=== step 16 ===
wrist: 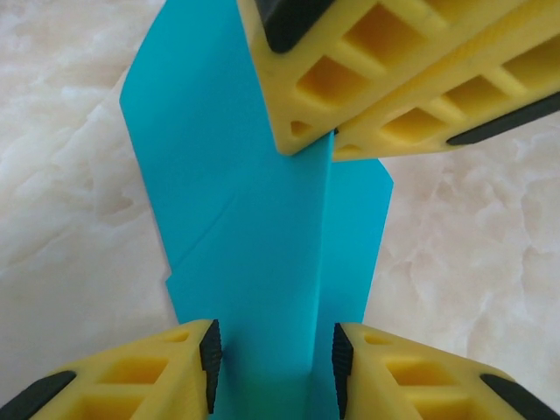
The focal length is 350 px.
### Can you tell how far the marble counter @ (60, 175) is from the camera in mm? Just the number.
151

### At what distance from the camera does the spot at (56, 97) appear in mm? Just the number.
175

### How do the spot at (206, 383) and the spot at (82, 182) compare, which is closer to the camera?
spot at (206, 383)

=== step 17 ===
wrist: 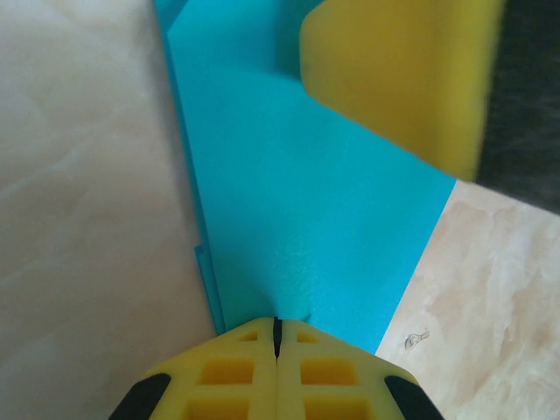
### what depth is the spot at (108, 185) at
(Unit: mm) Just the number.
69

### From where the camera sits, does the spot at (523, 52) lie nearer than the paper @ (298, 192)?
Yes.

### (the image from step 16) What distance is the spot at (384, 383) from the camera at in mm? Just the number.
62

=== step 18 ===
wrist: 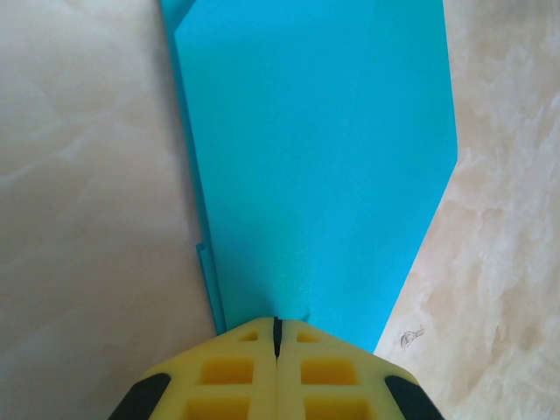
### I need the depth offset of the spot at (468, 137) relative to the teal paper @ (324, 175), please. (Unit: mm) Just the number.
42

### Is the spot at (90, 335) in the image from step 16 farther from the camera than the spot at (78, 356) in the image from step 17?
Yes.

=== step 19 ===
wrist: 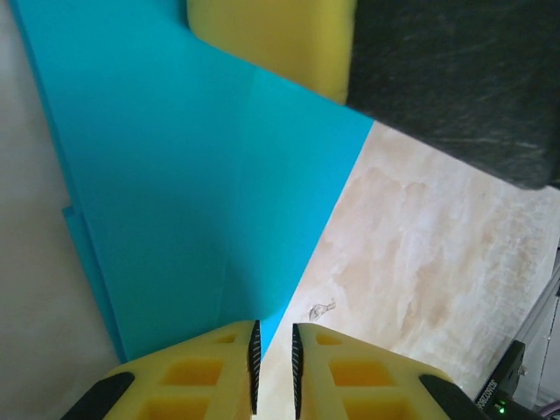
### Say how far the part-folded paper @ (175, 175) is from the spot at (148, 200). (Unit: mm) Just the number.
8

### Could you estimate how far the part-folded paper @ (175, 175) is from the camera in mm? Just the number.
77

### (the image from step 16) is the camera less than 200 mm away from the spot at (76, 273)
Yes.

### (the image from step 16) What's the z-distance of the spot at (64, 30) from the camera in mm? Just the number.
202

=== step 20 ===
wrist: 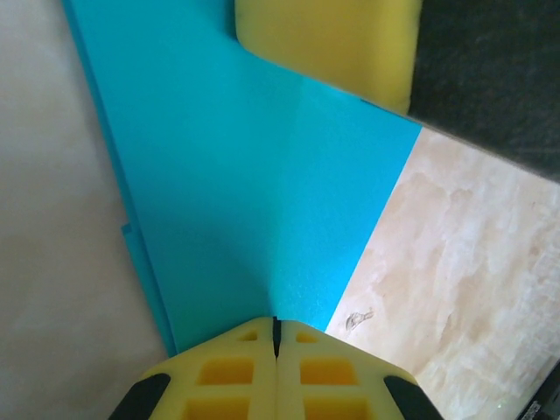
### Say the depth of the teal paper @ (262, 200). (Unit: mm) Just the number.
85

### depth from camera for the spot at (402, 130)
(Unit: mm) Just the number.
110

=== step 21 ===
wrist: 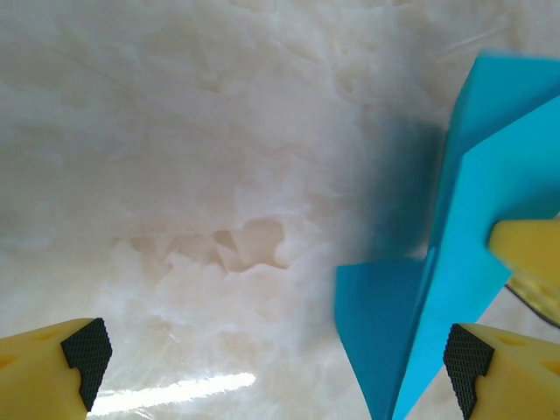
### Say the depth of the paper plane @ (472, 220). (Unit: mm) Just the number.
156

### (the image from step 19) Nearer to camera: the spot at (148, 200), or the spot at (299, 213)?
spot at (148, 200)

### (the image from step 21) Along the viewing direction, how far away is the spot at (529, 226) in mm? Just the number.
146

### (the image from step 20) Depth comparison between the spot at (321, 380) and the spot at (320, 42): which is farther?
spot at (321, 380)

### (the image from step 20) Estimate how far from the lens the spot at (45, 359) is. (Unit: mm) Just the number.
64

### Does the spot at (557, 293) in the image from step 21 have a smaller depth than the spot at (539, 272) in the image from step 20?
Yes.

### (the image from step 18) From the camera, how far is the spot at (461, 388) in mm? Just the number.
159

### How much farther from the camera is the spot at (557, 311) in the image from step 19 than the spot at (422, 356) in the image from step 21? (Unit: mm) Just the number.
378

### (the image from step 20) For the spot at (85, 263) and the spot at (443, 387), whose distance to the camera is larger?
spot at (443, 387)

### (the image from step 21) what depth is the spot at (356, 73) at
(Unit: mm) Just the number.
207

